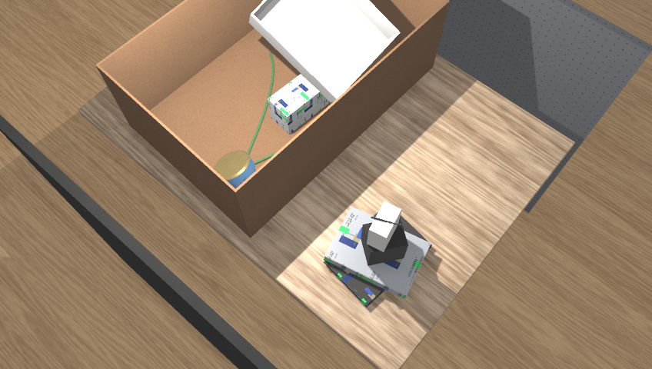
How far do you reckon the can at pixel column 235, row 167 is from the book at pixel column 380, row 274 in m?
0.37 m
The can at pixel column 235, row 167 — depth in m?
1.23 m
What's the camera depth reading for the book at pixel column 380, row 274 in m?
1.15 m
what depth is the box at pixel column 384, row 228 at
Give it in m.
1.03 m
Could you estimate how far the point at column 241, row 36 is from the camera in m?
1.44 m
Tell me how far into the scene the point at column 291, row 148 sits, measured from the camera. Give it in m.
1.09 m
Give an estimate of the distance between the point at column 547, row 168 and the box at pixel column 384, row 228. Give it in m.
0.48 m
I'm checking: the point at column 127, row 71 further than 3 m from the camera?
no
